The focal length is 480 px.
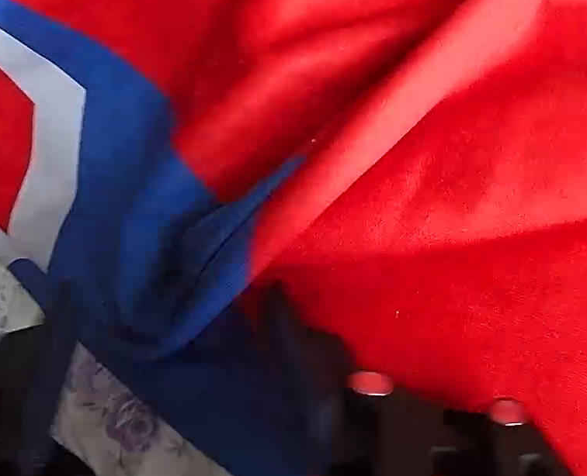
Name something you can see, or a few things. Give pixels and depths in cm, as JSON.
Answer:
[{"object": "pants", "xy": [520, 148], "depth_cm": 10.9}]

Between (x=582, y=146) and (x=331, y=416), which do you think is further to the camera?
(x=582, y=146)

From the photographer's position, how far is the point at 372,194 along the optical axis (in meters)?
0.114

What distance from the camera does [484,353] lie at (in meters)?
0.098

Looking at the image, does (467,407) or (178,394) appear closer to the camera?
(467,407)

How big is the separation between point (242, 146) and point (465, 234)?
0.062 m

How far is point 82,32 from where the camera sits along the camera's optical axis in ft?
0.636

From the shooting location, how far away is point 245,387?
4.58 inches

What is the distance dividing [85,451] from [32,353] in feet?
0.265

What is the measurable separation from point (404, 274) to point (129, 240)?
75 mm

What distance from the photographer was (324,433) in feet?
0.246

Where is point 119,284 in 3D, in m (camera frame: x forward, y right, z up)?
(0.130, -0.049, -0.014)

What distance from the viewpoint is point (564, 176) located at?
10.4 cm

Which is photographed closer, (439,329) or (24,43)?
(439,329)

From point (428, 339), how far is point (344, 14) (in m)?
0.092

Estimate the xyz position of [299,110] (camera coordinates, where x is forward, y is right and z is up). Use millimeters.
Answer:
(124, 2, 33)

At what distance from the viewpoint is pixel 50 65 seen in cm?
19.0

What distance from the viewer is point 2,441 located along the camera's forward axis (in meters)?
0.061
